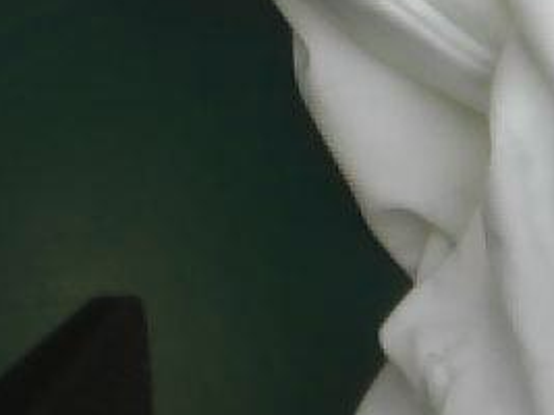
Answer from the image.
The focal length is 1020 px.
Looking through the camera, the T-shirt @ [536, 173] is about 0.16 m away.
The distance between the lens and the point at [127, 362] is 0.11 m.
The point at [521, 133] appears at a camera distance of 0.16 m.
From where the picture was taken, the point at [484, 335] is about 0.17 m away.
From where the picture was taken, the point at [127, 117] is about 0.23 m away.
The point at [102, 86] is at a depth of 0.23 m.
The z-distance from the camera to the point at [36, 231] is 0.24 m.
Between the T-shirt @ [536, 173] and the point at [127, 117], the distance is 0.10 m.
